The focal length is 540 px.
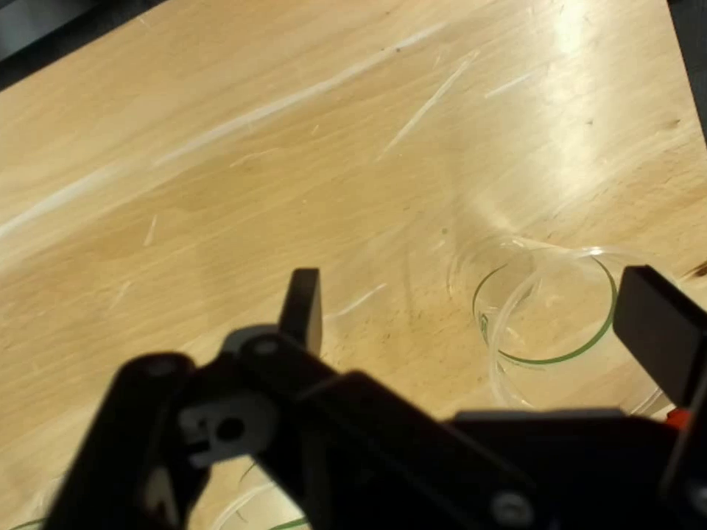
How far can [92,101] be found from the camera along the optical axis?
11.38 inches

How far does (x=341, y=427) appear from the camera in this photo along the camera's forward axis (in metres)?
0.085

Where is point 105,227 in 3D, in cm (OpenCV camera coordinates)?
(-13.5, -2.0, 30.5)

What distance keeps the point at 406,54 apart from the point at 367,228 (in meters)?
0.099

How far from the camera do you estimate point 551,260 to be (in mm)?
334

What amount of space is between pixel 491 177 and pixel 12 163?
10.25 inches

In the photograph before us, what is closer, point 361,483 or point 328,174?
point 361,483

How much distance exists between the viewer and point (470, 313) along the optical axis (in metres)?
0.336

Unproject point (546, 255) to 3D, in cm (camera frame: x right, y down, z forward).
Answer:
(12.1, -0.6, 33.3)

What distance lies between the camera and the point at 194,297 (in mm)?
318

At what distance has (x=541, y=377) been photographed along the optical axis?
35.1 cm

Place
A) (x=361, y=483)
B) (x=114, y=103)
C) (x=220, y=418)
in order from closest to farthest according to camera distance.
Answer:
(x=361, y=483)
(x=220, y=418)
(x=114, y=103)

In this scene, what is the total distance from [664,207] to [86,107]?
34.1 centimetres

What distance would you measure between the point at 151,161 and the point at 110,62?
0.172 feet

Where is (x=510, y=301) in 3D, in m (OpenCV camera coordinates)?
(0.100, 0.023, 0.337)

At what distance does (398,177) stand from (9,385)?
0.252 metres

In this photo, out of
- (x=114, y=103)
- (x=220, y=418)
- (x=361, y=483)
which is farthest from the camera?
(x=114, y=103)

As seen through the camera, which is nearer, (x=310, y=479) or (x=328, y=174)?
(x=310, y=479)

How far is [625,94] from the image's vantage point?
1.029 feet

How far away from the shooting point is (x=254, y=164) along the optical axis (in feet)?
0.997

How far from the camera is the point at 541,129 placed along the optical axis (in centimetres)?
31.4

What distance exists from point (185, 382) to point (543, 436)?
0.211 ft

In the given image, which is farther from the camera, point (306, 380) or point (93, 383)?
point (93, 383)
